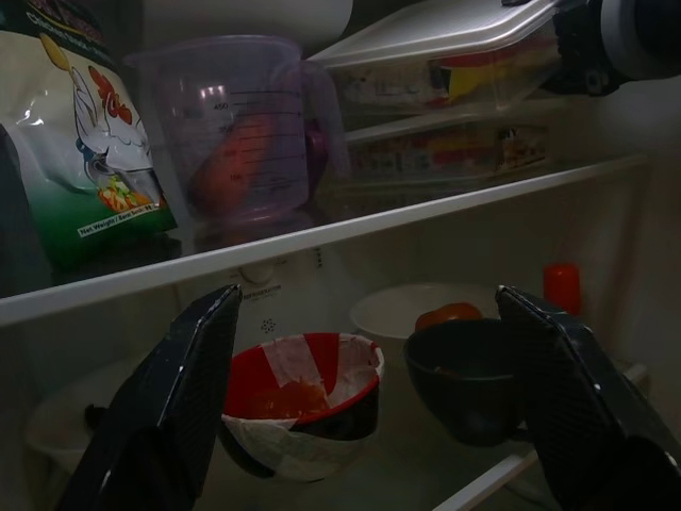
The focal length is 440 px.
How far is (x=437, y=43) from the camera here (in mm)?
266

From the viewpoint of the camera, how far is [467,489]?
25.5 cm

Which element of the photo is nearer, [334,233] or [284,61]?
[334,233]

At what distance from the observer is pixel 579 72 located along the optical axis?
0.27 meters

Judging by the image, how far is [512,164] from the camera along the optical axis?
0.34 metres

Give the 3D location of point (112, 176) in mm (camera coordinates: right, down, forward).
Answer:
(-100, -32, 186)

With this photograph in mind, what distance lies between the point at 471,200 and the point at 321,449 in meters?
0.16

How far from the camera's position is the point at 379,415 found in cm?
27.4

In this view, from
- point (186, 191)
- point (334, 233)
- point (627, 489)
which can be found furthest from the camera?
point (186, 191)

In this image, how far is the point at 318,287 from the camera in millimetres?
532

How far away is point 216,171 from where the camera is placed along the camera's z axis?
249 millimetres

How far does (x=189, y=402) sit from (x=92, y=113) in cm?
16.9

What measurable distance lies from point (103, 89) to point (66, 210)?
71 mm

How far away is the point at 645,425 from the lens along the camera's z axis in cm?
6.4

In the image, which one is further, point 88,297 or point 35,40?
point 35,40

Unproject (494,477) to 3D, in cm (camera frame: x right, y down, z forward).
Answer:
(9.1, 13.7, 26.0)

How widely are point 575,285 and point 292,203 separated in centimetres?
25.4

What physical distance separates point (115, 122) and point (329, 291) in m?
0.36

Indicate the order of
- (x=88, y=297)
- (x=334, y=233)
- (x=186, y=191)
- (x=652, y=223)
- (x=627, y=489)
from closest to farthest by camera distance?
1. (x=627, y=489)
2. (x=88, y=297)
3. (x=334, y=233)
4. (x=186, y=191)
5. (x=652, y=223)

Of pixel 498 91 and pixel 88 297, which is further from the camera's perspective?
pixel 498 91

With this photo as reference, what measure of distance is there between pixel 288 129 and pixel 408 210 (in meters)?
0.11

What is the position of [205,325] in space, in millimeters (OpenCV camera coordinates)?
(-26, 14, 83)

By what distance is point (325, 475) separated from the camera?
25.7 centimetres
